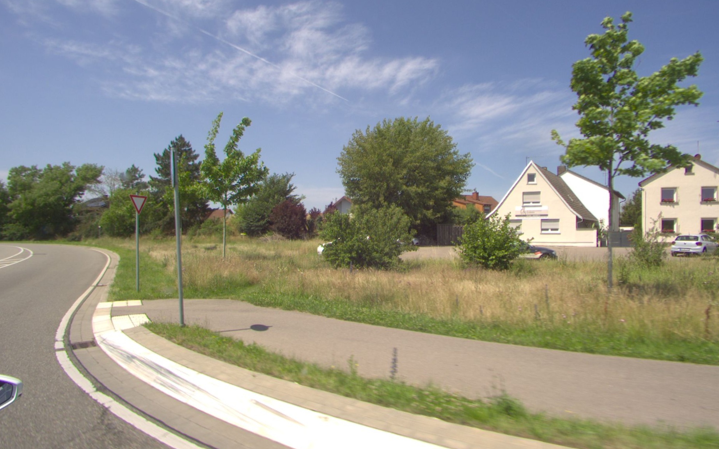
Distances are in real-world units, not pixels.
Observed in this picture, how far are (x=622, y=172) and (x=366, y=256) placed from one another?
8.27m

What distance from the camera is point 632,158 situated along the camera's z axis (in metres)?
7.49

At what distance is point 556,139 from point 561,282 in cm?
374

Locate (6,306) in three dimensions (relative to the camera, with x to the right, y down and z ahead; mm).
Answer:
(-8177, 1826, 8871)

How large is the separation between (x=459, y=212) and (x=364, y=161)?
23.4 m

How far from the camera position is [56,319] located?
738cm

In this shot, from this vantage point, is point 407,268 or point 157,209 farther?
point 157,209

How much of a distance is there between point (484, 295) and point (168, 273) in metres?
12.0

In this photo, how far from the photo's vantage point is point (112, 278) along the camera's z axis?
14.0m

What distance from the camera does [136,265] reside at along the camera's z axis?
18.7 metres

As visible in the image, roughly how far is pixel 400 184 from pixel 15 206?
189 feet

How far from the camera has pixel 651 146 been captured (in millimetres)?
8246

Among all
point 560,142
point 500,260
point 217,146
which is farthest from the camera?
point 217,146

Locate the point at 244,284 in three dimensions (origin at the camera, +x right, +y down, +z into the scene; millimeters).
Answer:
(-3670, 1852, 12228)

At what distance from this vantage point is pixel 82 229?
56.1 metres

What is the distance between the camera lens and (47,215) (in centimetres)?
5894

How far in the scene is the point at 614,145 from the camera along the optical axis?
24.9 ft

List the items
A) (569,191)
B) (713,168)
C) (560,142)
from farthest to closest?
(569,191) > (713,168) > (560,142)

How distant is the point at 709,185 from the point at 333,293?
40349mm

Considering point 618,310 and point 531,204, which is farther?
point 531,204

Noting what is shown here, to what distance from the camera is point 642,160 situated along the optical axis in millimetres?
7146

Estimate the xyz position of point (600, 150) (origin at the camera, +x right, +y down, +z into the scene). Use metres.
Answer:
(4.62, -1.36, 7.33)

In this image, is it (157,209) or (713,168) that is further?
(157,209)
